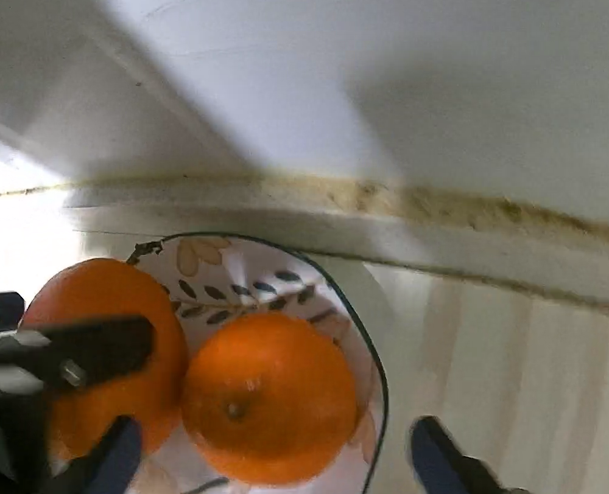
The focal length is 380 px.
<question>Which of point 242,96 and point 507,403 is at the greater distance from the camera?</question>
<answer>Point 507,403.</answer>
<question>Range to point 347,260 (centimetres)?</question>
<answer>17.0 cm.</answer>
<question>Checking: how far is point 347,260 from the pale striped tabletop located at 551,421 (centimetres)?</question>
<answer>12.0 cm.</answer>
